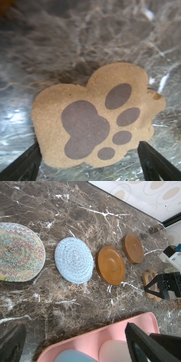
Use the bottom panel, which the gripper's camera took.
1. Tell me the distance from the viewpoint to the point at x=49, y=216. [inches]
~9.0 inches.
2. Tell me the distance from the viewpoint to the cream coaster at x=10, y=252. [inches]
~6.3 inches.
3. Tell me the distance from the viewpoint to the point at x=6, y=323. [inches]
~5.6 inches.
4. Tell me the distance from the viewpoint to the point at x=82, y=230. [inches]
~11.0 inches.
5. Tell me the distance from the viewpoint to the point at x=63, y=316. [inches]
~7.9 inches.
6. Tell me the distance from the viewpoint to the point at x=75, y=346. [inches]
~7.9 inches.
